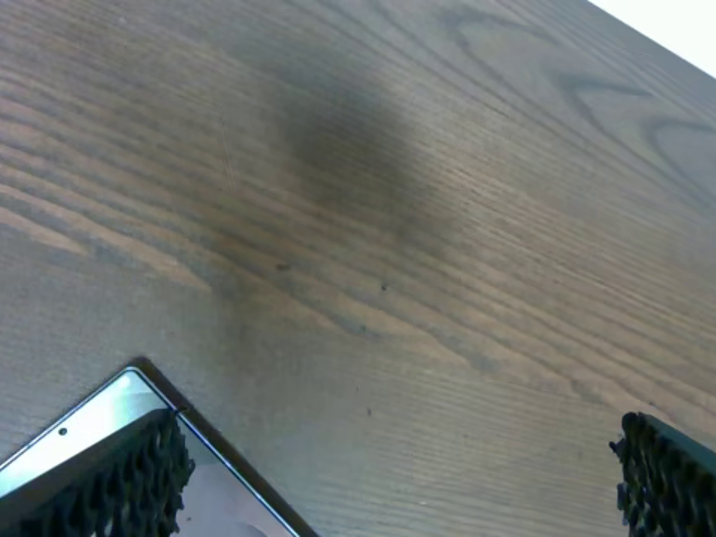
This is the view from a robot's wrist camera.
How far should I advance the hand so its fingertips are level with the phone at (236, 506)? Roughly 9.4 cm.
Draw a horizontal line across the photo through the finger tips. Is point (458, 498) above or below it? Below.
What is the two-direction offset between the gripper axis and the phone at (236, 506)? Left: 9.1 cm, down: 14.2 cm.
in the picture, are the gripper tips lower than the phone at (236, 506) No.
